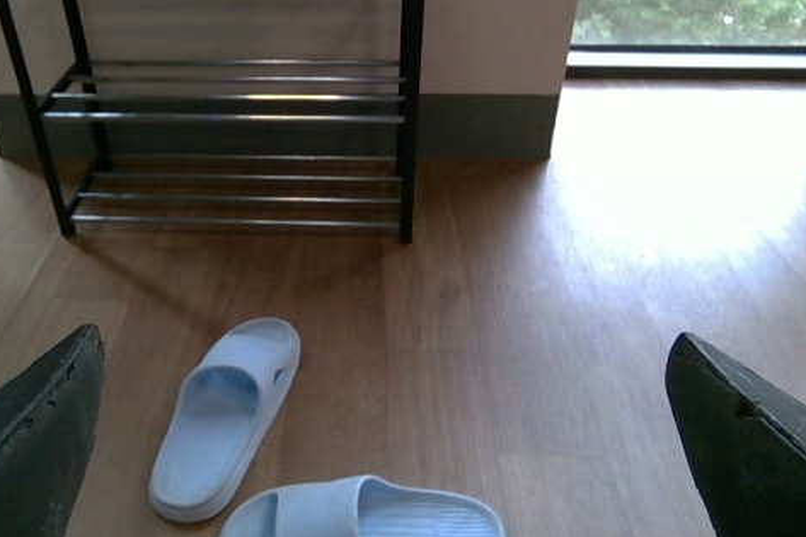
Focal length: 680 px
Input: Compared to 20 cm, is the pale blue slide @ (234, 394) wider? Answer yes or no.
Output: No
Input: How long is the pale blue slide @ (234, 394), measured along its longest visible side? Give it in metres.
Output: About 0.243 m
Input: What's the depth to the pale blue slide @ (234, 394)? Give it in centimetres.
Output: About 71.8 cm
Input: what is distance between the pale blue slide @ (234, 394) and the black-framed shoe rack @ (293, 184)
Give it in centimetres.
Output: About 45.4 cm
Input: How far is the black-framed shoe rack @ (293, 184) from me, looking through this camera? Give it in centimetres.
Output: About 110.8 cm
